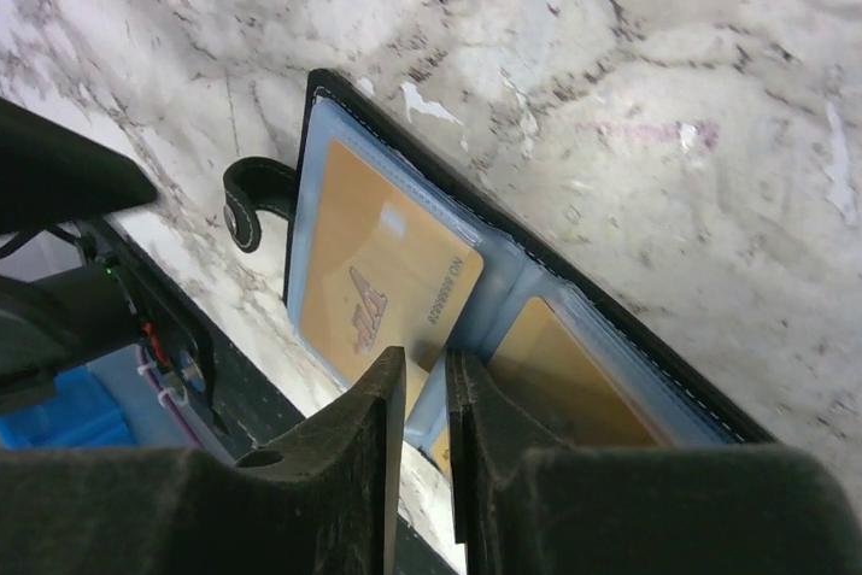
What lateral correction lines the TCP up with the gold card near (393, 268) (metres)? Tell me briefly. Around 0.009 metres to the left.
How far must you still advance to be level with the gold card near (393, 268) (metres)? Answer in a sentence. The gold card near (393, 268) is 0.016 metres ahead.
